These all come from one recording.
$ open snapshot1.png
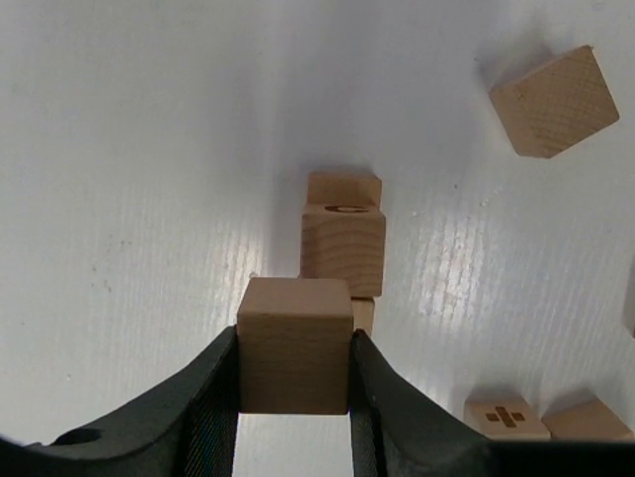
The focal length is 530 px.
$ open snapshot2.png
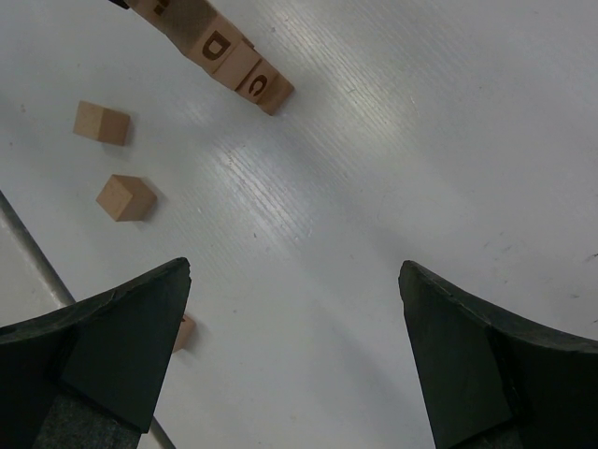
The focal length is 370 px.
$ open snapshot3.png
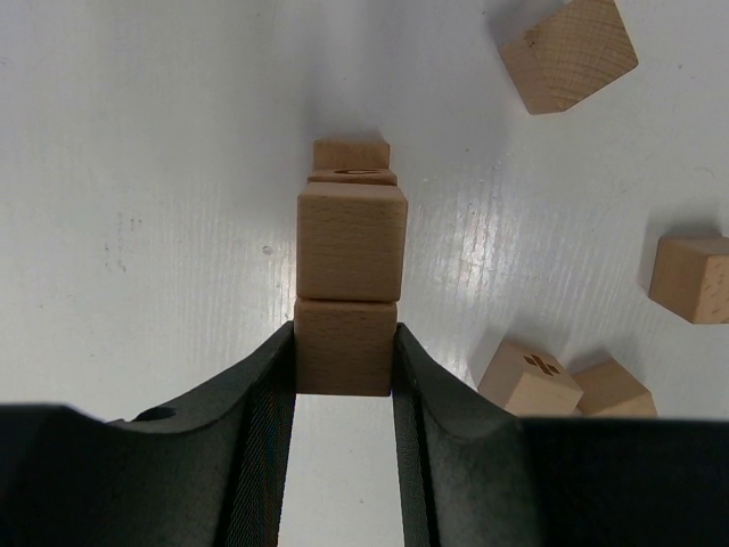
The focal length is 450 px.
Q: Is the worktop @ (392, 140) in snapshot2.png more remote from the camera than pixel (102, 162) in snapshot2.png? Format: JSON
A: {"estimate": false}
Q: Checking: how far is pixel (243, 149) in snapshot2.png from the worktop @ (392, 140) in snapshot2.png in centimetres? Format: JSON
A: {"estimate_cm": 12.2}
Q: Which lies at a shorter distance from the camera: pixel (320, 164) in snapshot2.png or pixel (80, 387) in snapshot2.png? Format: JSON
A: {"estimate": "pixel (80, 387) in snapshot2.png"}
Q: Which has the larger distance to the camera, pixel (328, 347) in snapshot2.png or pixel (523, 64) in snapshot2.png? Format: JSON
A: {"estimate": "pixel (328, 347) in snapshot2.png"}
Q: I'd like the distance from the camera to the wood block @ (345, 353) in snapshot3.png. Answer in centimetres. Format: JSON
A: {"estimate_cm": 13.3}
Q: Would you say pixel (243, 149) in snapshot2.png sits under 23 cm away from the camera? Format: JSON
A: {"estimate": false}
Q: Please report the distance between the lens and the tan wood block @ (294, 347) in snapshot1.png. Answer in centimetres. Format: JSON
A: {"estimate_cm": 13.5}
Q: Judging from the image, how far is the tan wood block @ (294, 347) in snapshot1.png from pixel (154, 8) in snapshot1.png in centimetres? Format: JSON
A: {"estimate_cm": 15.4}
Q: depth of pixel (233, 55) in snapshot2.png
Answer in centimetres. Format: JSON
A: {"estimate_cm": 22.8}
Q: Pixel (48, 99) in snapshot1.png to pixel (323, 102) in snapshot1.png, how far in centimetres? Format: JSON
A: {"estimate_cm": 11.4}
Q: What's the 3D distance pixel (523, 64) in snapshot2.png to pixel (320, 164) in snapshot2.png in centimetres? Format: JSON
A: {"estimate_cm": 15.6}
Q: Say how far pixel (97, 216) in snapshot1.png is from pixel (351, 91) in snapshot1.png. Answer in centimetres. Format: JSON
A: {"estimate_cm": 12.2}
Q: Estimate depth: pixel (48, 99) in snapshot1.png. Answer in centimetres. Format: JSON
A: {"estimate_cm": 22.0}
